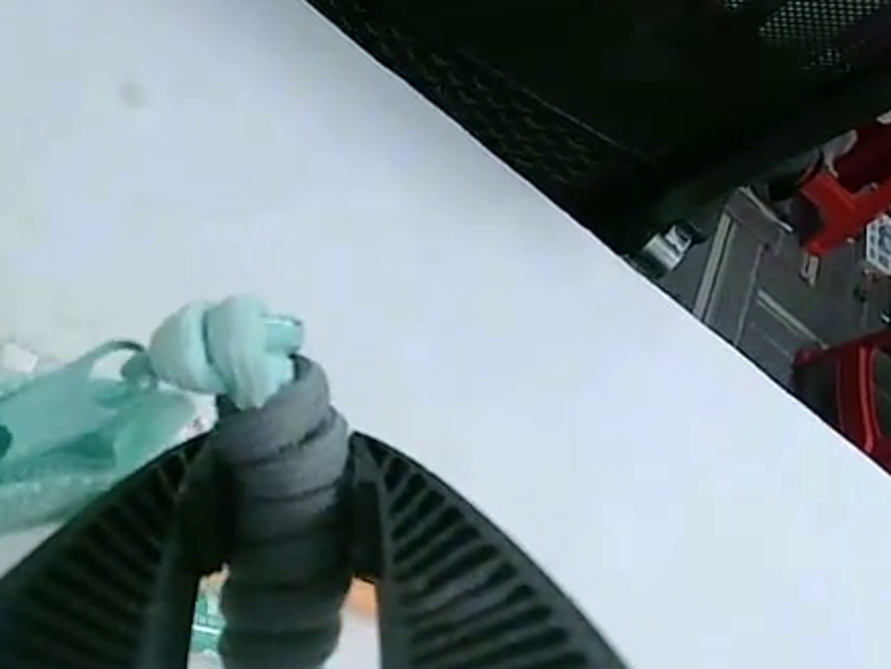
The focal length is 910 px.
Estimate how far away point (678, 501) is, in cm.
43.6
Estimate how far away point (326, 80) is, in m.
0.446
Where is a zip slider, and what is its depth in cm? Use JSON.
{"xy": [45, 419], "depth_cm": 15.9}
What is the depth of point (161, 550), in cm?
10.8
